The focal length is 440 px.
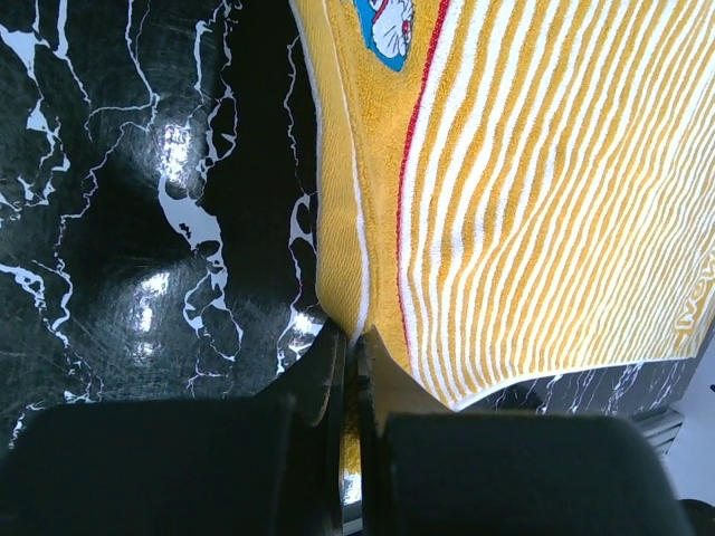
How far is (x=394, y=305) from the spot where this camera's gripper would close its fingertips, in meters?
0.09

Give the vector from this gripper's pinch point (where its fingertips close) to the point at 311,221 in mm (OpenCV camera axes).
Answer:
(-20, -42, 47)

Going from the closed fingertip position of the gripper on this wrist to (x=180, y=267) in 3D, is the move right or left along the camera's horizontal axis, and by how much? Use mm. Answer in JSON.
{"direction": "left", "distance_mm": 68}

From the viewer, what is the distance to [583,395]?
1.476ft

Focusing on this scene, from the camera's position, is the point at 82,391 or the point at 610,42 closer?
the point at 82,391

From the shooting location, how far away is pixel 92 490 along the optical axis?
1.17 inches

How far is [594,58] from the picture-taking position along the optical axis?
0.851 feet

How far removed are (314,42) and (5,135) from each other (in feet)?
0.34

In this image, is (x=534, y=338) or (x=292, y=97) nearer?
(x=292, y=97)

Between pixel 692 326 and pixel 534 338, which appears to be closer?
pixel 534 338

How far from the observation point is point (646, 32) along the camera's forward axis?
0.916ft

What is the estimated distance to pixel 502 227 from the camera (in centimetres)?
26.5

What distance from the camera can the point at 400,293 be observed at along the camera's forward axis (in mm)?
237

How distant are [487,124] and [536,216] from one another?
0.268 ft

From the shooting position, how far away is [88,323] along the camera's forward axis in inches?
6.23

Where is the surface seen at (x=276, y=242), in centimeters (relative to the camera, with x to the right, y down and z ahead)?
(-3.6, -1.3, 19.0)

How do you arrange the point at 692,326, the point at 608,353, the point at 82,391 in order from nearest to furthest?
1. the point at 82,391
2. the point at 608,353
3. the point at 692,326

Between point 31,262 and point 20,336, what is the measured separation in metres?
0.03

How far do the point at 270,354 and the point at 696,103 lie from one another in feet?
1.29

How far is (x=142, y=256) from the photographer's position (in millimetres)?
161

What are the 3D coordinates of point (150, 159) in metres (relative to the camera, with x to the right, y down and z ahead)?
(-0.073, -0.039, 0.151)

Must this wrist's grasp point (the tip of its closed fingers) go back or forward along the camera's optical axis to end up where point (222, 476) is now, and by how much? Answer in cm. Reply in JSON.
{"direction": "back", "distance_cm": 10.9}

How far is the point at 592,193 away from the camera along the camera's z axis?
0.31 metres

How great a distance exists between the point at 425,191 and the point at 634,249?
0.880 ft

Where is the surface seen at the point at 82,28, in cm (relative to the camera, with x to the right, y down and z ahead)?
(-8.3, -7.3, 12.8)

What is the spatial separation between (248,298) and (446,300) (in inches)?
4.80

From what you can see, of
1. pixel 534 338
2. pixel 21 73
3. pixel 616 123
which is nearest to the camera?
pixel 21 73
